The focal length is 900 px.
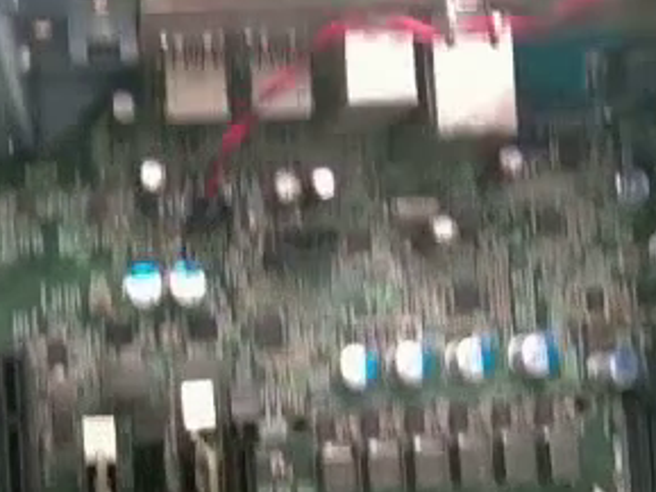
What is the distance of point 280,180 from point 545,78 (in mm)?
67

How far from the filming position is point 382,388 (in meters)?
0.206

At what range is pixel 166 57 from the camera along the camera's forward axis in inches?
7.42

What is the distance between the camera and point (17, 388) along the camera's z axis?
0.601 feet

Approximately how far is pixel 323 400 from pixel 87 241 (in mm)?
64

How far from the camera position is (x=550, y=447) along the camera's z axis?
0.209m

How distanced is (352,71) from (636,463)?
0.371ft

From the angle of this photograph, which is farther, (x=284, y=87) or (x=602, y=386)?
(x=602, y=386)

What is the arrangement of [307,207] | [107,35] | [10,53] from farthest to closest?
[307,207] > [107,35] > [10,53]

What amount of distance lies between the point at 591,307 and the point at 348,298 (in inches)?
2.25

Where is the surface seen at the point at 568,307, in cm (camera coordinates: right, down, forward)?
(5.5, 1.5, 21.9)

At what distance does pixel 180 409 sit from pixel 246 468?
0.020m

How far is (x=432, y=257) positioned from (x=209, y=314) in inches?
2.08

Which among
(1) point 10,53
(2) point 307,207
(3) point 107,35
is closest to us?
(1) point 10,53

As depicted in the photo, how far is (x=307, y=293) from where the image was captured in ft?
0.675

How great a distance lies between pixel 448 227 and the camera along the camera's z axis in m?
0.204

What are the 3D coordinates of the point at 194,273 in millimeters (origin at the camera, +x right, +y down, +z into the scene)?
(-29, 6, 196)

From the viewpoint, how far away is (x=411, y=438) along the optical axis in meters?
0.205

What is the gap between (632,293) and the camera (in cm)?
22.3

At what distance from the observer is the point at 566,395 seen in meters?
0.216

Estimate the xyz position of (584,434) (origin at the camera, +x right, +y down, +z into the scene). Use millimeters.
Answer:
(59, 44, 217)

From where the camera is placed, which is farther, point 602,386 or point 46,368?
point 602,386
